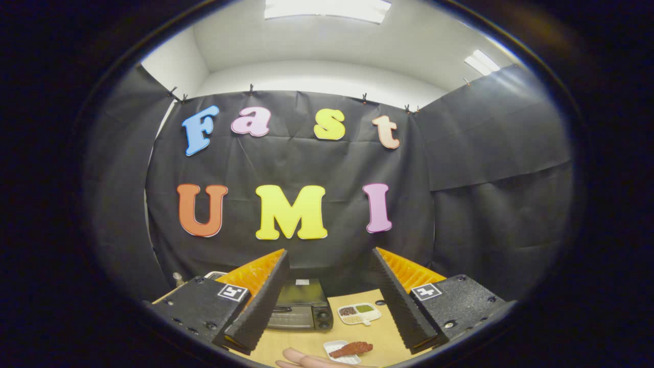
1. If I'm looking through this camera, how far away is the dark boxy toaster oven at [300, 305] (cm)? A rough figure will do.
35
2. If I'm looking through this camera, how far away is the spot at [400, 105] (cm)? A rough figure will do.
111
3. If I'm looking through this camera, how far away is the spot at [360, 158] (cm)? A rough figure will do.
92
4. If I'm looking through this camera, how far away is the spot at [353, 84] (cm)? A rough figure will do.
108
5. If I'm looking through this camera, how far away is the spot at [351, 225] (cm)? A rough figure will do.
81
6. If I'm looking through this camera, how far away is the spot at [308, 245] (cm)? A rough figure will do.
74
